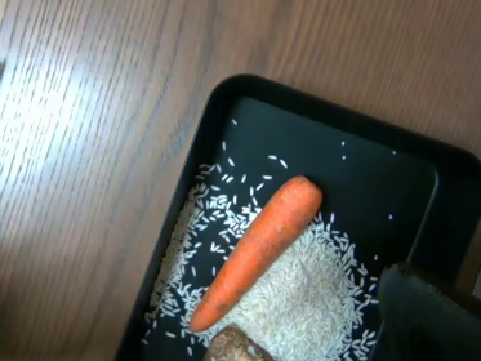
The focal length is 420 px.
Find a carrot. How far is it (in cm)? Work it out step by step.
Pixel: (279, 224)
Endpoints: (197, 330), (311, 184)
Size in the image = √((311 - 197)² + (330 - 184)²) = 185 px
Real size ≈ 13.3 cm
Depth = focal length × real size / size in the image = 420 × 13.3 / 185 = 30.2 cm
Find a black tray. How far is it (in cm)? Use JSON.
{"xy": [405, 186], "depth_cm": 29.8}
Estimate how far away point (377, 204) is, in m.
0.299
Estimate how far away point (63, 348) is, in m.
0.319
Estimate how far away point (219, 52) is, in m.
0.306
